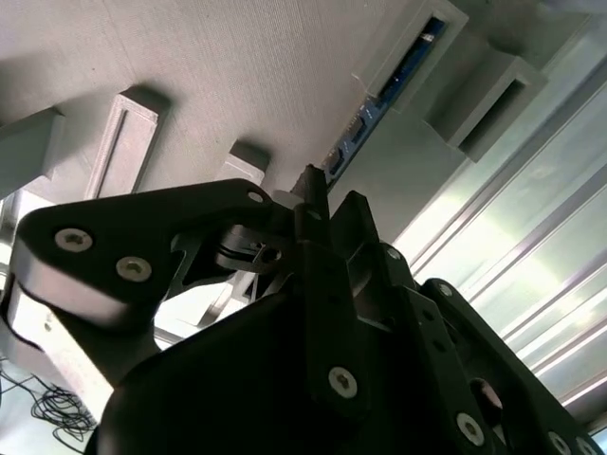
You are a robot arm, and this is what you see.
How far does the camera sit from the fixture tray @ column 238, row 66, in inches?
5.7 inches
How far does the camera sit from pixel column 552, row 359, in inches?
9.2 inches
How far does the camera sit from pixel column 590, row 131, in inches?
6.2 inches
How far does the camera sit from pixel column 604, row 306, in inches?
8.2 inches
How far does the camera sit from pixel column 492, row 269, in inches?
7.8 inches
How far does the camera sit from pixel column 204, row 172, in inches?
6.6 inches
